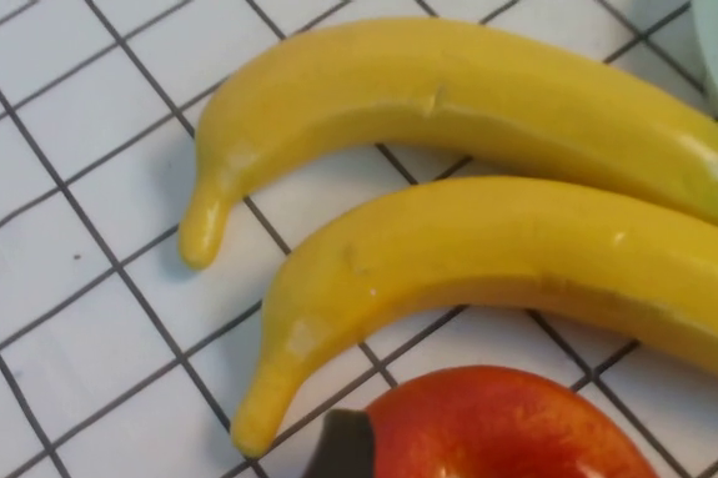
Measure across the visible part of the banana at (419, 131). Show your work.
Actual span ≈ 15.0 cm
Edge pixels: (196, 151), (689, 107)
Apparent span = sqrt((689 - 196)^2 + (151 - 107)^2) = 495 px
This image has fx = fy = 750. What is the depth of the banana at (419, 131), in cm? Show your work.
Distance = focal length * actual span / apparent span = 750 * 15.0 / 495 = 22.7 cm
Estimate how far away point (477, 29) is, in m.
0.236
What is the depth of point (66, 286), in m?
0.262
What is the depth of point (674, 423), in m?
0.220
